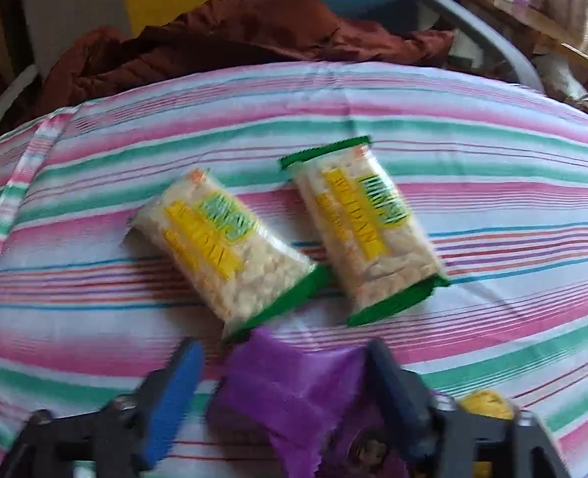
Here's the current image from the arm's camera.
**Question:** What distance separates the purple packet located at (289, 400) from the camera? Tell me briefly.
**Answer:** Close to 9.0 centimeters.

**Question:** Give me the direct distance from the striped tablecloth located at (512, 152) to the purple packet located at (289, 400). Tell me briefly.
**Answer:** Looks like 25.7 centimeters.

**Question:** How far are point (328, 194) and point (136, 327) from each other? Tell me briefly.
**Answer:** Roughly 12.8 centimeters.

